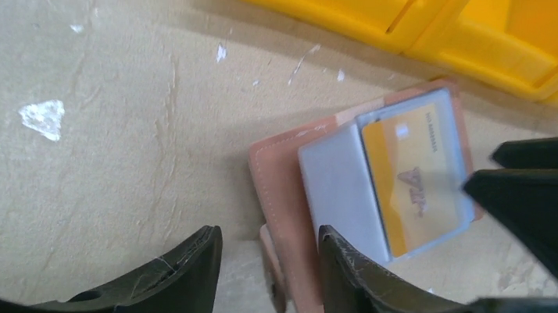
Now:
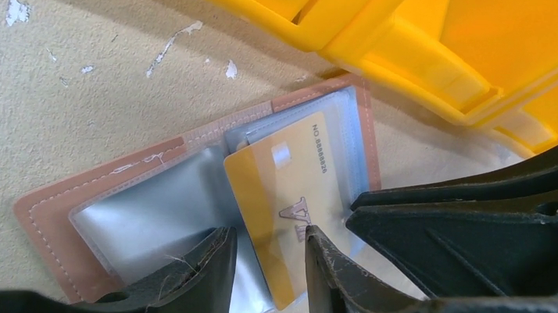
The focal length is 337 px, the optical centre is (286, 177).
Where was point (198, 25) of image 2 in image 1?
[318, 47]
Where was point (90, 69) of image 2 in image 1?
[257, 82]
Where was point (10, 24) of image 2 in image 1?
[218, 61]
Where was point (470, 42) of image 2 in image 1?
[535, 29]
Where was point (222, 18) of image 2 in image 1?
[332, 40]
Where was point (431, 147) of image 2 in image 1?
[511, 127]
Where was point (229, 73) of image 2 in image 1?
[339, 78]
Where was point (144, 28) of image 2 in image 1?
[286, 53]
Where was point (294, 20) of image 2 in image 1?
[387, 31]
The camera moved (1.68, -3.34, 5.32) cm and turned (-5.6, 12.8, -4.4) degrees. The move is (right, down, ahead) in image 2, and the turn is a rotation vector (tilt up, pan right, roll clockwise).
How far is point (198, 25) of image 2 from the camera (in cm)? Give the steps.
Same point in image 1: (318, 47)
Lens distortion: small
With the camera's turn undone = (318, 47) rotated by (5.6, -12.8, 4.4) degrees = (254, 7)
Parallax in x = 254 - 198 = 56 px
Pixels from centre = 254 - 286 = -32 px
Depth = (focal length · move right - pixels from centre · move ahead) / parallax = (337 · 1.68 - (-32) · 5.32) / 56 = (566.16 - (-170.24)) / 56 = 736.4 / 56 = 13.2 cm
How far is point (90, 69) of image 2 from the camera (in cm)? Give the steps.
Same point in image 1: (257, 82)
Lens distortion: small
With the camera's turn undone = (257, 82) rotated by (5.6, -12.8, 4.4) degrees = (185, 35)
Parallax in x = 185 - 90 = 95 px
Pixels from centre = 185 - 286 = -101 px
Depth = (focal length · move right - pixels from centre · move ahead) / parallax = (337 · 1.68 - (-101) · 5.32) / 95 = (566.16 - (-537.32)) / 95 = 1103.48 / 95 = 11.6 cm
